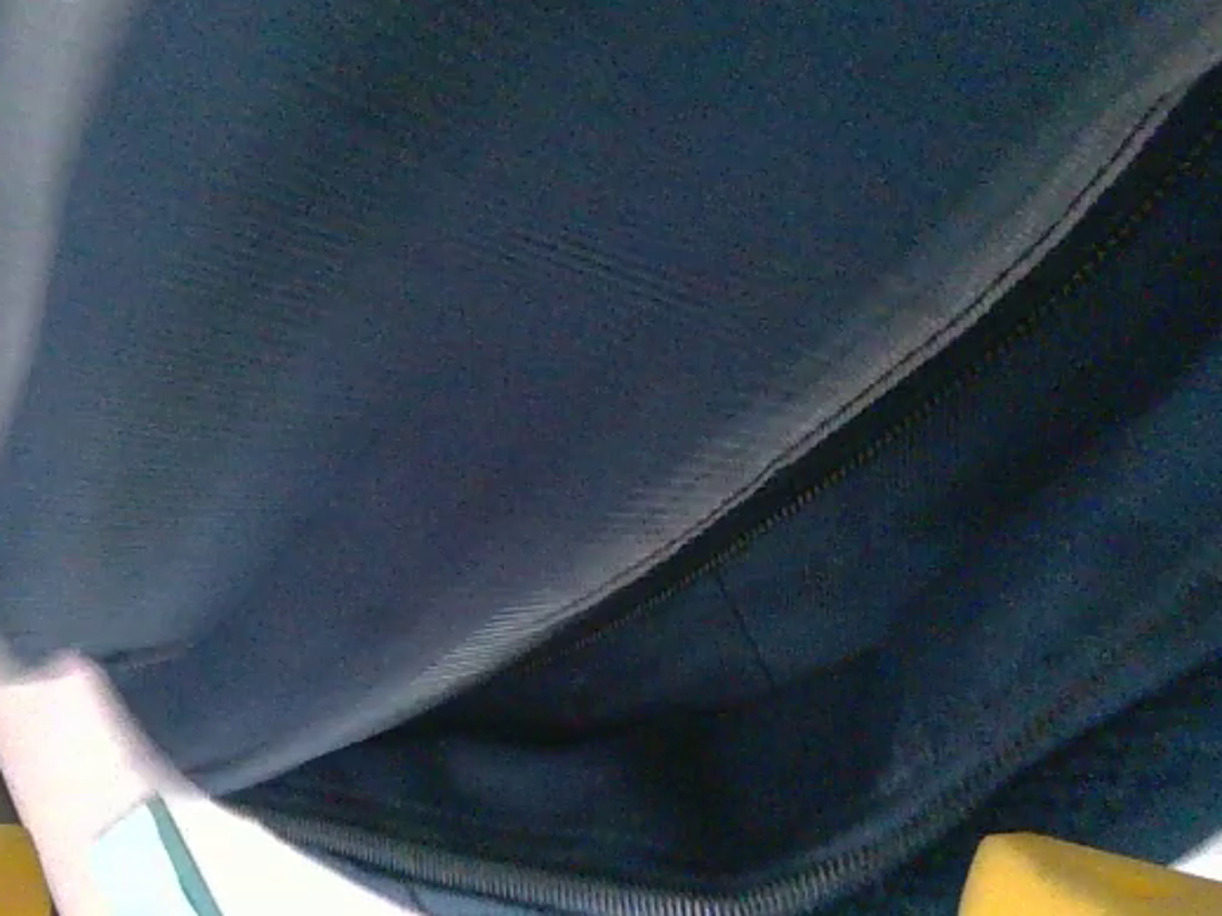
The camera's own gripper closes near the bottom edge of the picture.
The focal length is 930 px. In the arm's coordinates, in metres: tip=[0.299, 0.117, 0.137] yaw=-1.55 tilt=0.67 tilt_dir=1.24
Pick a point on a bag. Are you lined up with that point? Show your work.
Bag: pixel (627, 455)
Going straight down, the gripper lands at: (759, 670)
Offset right in the image ~ -0.010 m
Offset up in the image ~ 0.037 m
Image right, in the arm's axes = (cos(yaw), sin(yaw)) = (cos(-1.55), sin(-1.55)) = (0.021, -1.000)
Image up, in the arm's axes = (-sin(yaw), cos(yaw)) = (1.000, 0.021)
Move = offset right * image right + offset up * image up = -0.010 * (0.021, -1.000) + 0.037 * (1.000, 0.021) = (0.037, 0.011) m
New position = tip + move = (0.299, 0.117) + (0.037, 0.011) = (0.336, 0.128) m
Distance to move = sqrt(0.037**2 + 0.011**2) = 0.039 m
Lined up (within 0.02 m)? 0.039 >= 0.02, so no
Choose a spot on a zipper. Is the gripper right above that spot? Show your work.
Zipper: pixel (613, 903)
Going straight down, the gripper lands at: (759, 670)
Offset right in the image ~ -0.011 m
Offset up in the image ~ -0.032 m
Image right, in the arm's axes = (cos(yaw), sin(yaw)) = (cos(-1.55), sin(-1.55)) = (0.021, -1.000)
Image up, in the arm's axes = (-sin(yaw), cos(yaw)) = (1.000, 0.021)
Move = offset right * image right + offset up * image up = -0.011 * (0.021, -1.000) + (-0.032) * (1.000, 0.021) = (-0.032, 0.010) m
New position = tip + move = (0.299, 0.117) + (-0.032, 0.010) = (0.267, 0.127) m
Distance to move = sqrt((-0.032)**2 + 0.010**2) = 0.034 m
Lined up (within 0.02 m)? 0.034 >= 0.02, so no
